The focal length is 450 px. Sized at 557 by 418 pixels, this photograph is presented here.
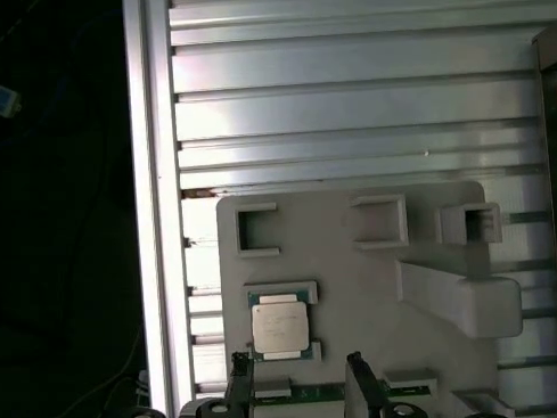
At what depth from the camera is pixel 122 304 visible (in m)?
1.165

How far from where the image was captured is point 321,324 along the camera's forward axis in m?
0.361

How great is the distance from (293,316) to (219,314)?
0.063 m

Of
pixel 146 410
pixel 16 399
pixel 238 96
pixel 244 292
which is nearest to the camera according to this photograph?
pixel 146 410

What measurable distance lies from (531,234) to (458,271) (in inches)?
2.73

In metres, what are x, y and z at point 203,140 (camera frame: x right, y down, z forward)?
(-0.062, -0.056, 0.372)

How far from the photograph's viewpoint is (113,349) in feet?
3.810

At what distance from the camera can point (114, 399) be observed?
1.159 m

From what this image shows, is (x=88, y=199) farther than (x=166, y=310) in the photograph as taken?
Yes

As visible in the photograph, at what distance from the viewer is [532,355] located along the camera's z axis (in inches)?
14.62

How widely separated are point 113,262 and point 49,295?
0.621 feet

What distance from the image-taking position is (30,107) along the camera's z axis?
3.836 feet

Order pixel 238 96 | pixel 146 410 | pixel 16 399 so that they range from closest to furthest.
pixel 146 410 → pixel 238 96 → pixel 16 399

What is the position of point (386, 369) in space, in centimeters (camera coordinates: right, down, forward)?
(8.7, 12.9, 36.1)

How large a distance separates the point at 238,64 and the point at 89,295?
977mm

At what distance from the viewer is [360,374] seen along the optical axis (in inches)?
5.34

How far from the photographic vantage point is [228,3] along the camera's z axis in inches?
14.80

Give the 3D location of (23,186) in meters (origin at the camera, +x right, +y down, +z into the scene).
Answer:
(-0.672, -0.060, 1.162)

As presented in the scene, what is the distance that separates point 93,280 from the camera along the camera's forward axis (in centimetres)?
116.3

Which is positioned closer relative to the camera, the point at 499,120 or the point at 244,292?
the point at 244,292

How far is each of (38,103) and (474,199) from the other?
116.0 centimetres

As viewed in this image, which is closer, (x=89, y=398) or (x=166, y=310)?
(x=166, y=310)

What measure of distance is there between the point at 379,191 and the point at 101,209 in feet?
3.181
